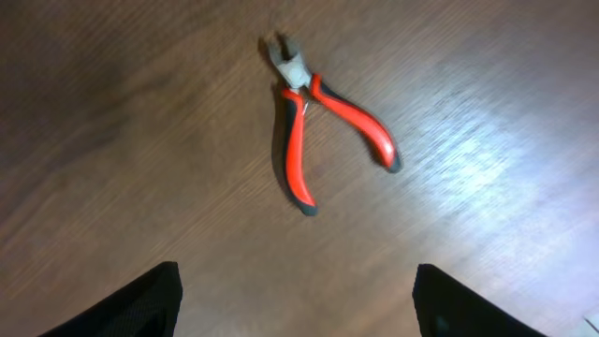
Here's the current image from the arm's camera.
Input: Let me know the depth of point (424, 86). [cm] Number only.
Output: 19
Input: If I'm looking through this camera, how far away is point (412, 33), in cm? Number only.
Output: 18
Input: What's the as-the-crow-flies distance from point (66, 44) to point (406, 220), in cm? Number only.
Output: 24
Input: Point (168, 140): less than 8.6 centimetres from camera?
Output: no
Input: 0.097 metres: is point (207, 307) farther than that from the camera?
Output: yes
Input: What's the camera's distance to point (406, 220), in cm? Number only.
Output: 22
